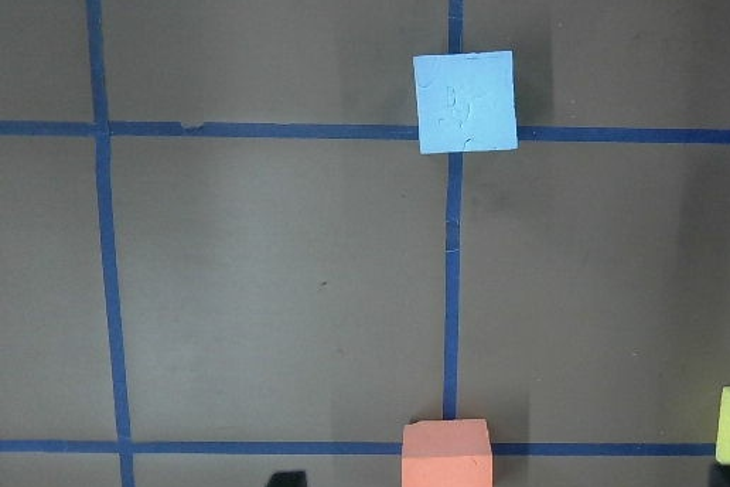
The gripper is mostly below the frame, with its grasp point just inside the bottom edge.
Relative to the end effector, the orange block falls on the left.
The orange block lies ahead of the gripper tips, along the gripper axis, by 271 mm.
